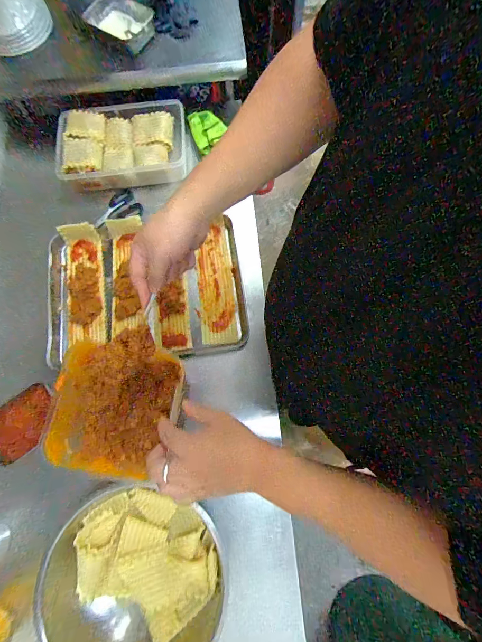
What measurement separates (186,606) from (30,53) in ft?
3.42

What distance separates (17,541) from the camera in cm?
53.4

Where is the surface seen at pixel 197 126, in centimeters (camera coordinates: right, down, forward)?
(-9.6, -43.3, 69.3)

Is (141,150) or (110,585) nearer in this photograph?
(110,585)

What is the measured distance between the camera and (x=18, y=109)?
631mm

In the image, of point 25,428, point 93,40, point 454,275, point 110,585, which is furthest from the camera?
point 93,40

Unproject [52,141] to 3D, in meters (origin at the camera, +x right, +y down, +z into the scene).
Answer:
(-0.383, -0.366, 0.635)

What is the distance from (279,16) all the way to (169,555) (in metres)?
0.83

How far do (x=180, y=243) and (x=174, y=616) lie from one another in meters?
0.54

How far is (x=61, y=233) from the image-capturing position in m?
0.64

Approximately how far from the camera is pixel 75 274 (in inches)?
24.93

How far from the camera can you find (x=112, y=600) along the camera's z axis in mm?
478

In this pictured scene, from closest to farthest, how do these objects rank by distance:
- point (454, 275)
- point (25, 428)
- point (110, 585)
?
point (454, 275), point (110, 585), point (25, 428)

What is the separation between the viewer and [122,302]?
62.2cm

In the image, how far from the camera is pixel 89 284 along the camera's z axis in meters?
0.63

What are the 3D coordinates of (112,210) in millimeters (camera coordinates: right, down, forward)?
(-282, -241, 683)

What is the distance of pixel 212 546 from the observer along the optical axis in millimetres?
482

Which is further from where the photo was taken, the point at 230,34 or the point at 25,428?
the point at 230,34

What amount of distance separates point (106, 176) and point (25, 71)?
0.27 m

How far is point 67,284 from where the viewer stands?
2.114 feet

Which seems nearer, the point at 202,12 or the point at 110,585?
the point at 110,585

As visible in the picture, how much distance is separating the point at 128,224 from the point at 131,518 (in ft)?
1.79

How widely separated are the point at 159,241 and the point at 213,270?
0.28 metres
